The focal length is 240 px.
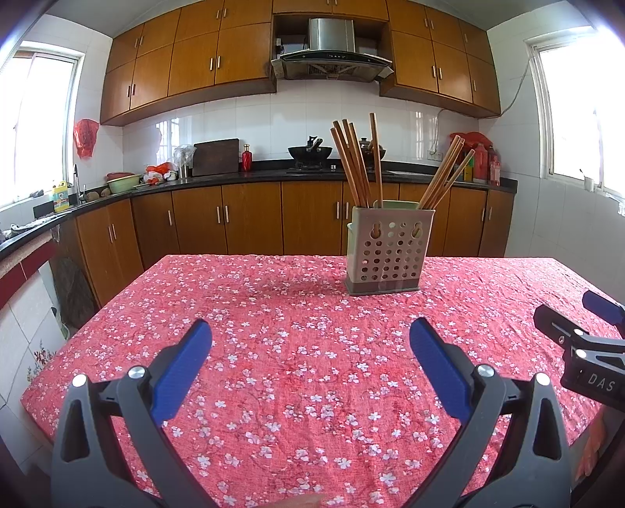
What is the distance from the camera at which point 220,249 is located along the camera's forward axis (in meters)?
1.561

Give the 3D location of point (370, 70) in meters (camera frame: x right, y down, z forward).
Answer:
(0.451, -1.417, 1.408)

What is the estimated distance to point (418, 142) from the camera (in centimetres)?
187.4

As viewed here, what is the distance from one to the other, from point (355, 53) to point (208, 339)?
6.014ft

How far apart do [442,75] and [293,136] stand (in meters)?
1.400

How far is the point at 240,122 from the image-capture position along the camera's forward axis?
1.767 meters

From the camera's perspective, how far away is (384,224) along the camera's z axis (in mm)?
338

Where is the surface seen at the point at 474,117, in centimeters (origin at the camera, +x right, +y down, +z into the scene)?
(167.6, -141.5, 174.8)

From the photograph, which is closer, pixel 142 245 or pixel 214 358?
pixel 214 358

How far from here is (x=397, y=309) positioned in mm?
342

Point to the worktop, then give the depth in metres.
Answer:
[273, 352], 0.263 metres

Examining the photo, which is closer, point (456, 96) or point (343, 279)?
point (343, 279)

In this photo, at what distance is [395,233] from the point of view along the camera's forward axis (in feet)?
1.140

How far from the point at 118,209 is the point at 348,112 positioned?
76.91 inches

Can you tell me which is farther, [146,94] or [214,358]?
[146,94]

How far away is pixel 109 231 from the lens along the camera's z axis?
1158mm

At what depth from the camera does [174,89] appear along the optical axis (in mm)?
1291

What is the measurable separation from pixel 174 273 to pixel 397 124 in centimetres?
210.5
